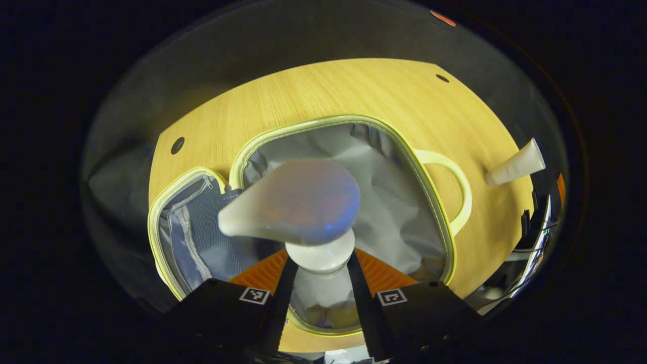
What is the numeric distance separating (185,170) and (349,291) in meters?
0.43

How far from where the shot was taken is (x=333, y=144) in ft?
0.77

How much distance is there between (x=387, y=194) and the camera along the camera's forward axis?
21.2cm

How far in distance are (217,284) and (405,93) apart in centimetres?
49.7

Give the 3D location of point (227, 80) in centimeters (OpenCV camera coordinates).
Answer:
(-25.8, -32.5, 29.1)

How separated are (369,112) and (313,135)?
0.16 meters

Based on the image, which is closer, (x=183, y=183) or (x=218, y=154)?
(x=183, y=183)

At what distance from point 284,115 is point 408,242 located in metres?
0.35

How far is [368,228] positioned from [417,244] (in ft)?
0.24

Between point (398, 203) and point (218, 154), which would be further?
point (218, 154)

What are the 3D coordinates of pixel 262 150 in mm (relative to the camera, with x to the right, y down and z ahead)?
(-89, -58, 223)

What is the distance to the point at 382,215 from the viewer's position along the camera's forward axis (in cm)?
20.8

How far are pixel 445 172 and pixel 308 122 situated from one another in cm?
26.3

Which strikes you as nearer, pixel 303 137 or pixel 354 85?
pixel 303 137

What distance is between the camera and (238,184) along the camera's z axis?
0.640 feet

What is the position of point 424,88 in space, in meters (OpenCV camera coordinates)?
(0.294, -0.319, 0.316)

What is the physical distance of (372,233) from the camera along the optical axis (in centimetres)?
20.2

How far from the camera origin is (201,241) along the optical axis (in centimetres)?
20.4

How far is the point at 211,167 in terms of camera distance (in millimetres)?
279

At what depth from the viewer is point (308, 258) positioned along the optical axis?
0.11 meters

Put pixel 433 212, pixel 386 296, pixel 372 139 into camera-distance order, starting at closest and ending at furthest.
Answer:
pixel 386 296 < pixel 433 212 < pixel 372 139

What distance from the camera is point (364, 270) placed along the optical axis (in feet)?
0.33

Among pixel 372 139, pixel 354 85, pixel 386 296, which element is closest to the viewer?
pixel 386 296
